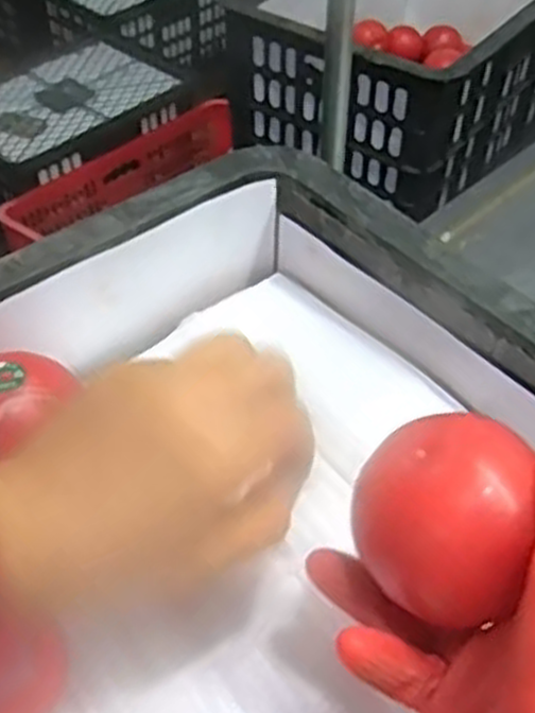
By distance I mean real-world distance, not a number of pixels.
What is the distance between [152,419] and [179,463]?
1.7 centimetres

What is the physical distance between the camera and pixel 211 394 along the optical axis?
291 millimetres

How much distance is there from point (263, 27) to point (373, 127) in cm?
17.6

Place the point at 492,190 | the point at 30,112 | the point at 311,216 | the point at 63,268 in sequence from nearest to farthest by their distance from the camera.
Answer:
the point at 63,268 → the point at 311,216 → the point at 492,190 → the point at 30,112

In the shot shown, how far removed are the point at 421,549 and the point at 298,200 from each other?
235 mm

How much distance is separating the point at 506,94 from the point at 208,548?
93.5 cm

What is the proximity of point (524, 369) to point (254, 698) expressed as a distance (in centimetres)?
18.2

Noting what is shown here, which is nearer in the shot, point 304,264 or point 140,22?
point 304,264

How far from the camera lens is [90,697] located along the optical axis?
0.34 metres

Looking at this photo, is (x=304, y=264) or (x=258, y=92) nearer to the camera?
(x=304, y=264)

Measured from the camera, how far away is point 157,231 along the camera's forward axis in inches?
17.15

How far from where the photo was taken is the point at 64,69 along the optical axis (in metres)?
1.76

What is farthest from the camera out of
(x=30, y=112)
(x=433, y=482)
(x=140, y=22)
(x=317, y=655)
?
(x=140, y=22)

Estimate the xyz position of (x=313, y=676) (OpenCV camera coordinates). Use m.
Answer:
(0.019, 0.130, 0.357)

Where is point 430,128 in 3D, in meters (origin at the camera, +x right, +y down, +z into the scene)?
(0.183, -0.256, 0.944)

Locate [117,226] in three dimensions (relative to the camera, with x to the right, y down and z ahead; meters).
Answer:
(-0.076, -0.066, 0.425)

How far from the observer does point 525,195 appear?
85.5 cm

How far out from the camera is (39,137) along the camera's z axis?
161.9 centimetres

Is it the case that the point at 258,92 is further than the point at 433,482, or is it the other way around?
the point at 258,92

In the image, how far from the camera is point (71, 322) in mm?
427

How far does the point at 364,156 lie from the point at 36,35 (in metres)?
1.50

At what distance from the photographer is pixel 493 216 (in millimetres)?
836

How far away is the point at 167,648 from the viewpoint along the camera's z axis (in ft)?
1.17
